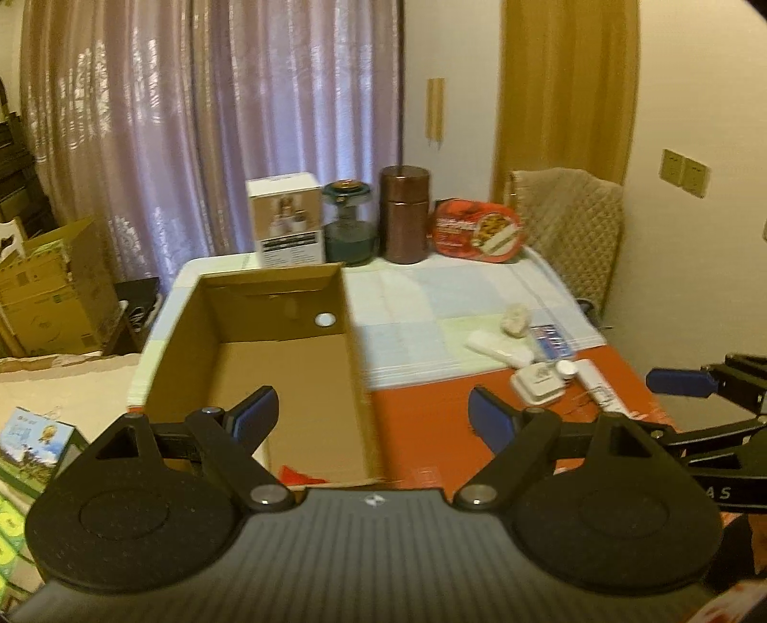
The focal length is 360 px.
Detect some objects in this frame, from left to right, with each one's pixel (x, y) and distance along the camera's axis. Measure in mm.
white product box: [285, 211], 627 mm
open cardboard box: [290, 330], 538 mm
brown metal canister: [404, 190], 674 mm
red food package: [464, 229], 748 mm
white plastic tube: [503, 349], 511 mm
beige quilted chair: [573, 218], 834 mm
white remote control: [588, 374], 451 mm

